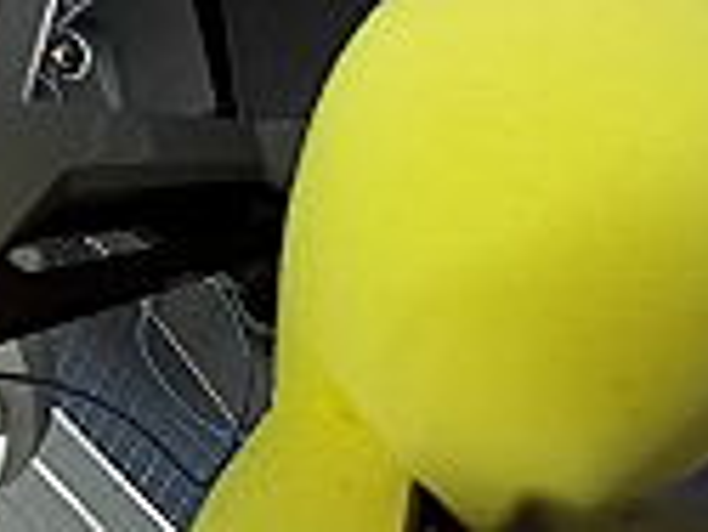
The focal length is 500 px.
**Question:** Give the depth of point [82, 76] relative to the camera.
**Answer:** Maybe 57.1 centimetres.

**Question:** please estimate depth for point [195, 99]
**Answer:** Maybe 51.5 centimetres.

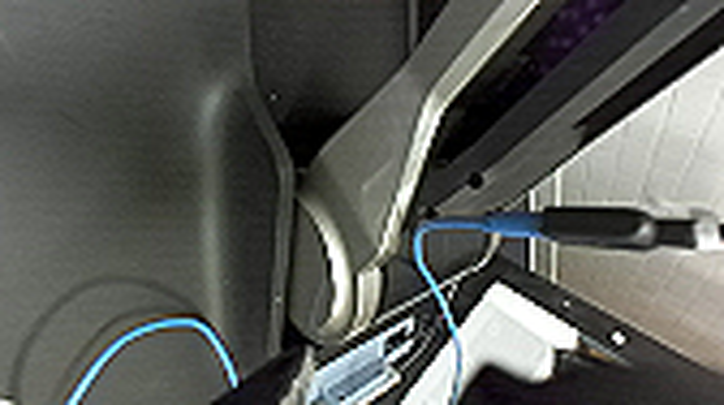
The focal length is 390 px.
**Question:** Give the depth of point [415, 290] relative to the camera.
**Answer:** Maybe 28.8 centimetres.

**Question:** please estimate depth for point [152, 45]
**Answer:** Maybe 20.4 centimetres.

